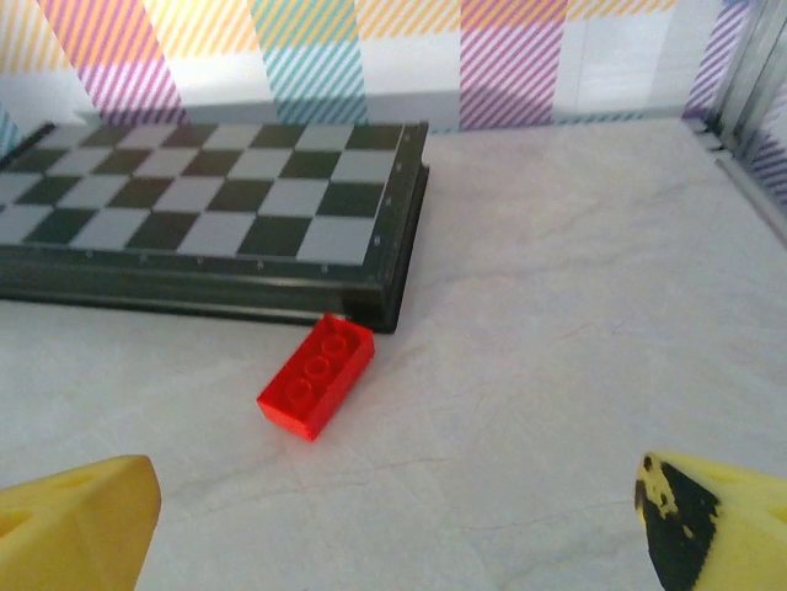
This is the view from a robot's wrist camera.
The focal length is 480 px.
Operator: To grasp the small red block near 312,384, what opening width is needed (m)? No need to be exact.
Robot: ~0.04 meters.
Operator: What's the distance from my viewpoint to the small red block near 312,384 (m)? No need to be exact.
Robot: ~0.25 meters.
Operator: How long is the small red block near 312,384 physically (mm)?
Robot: ~65 millimeters.
